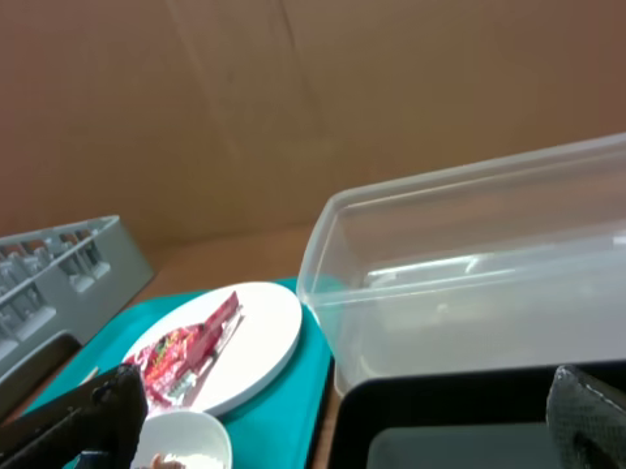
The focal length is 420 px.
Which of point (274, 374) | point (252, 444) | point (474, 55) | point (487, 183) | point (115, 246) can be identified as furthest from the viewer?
point (115, 246)

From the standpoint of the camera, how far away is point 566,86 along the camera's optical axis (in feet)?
1.617

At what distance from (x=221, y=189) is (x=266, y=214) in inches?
3.18

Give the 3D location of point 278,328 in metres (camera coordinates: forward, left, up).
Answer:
(0.417, 0.033, -0.092)

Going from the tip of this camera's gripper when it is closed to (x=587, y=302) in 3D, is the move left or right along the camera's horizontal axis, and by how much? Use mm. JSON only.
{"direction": "right", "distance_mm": 162}

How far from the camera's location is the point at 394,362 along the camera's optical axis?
0.306 meters

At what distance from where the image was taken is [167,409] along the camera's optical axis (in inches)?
14.39

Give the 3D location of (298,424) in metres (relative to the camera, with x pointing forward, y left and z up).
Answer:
(0.324, 0.011, -0.145)

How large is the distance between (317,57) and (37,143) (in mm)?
490

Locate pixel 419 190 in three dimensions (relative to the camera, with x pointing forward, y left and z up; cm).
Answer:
(41.5, -10.6, 4.3)

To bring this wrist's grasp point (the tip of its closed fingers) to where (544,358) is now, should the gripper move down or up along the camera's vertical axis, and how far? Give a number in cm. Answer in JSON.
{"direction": "down", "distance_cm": 5.3}

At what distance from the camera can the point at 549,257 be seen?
39.5 centimetres

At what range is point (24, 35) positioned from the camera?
0.624m

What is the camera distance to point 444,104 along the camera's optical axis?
1.765 feet

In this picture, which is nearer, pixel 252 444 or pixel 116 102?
pixel 252 444

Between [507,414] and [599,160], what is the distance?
250 mm

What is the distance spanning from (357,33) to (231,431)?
1.510 ft

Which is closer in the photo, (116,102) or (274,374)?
(274,374)

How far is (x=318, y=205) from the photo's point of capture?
653mm

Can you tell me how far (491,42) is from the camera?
0.489 m

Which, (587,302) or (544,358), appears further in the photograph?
(544,358)

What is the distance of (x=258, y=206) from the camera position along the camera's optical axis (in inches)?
26.71

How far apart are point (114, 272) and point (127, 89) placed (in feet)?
0.867

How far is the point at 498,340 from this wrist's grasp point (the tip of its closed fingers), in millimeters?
224

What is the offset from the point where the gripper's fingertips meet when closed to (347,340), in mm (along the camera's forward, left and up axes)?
(204, -18, -41)

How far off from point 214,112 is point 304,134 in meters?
0.134

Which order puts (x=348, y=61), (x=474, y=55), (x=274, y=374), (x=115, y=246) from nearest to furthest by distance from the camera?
(x=274, y=374)
(x=474, y=55)
(x=348, y=61)
(x=115, y=246)
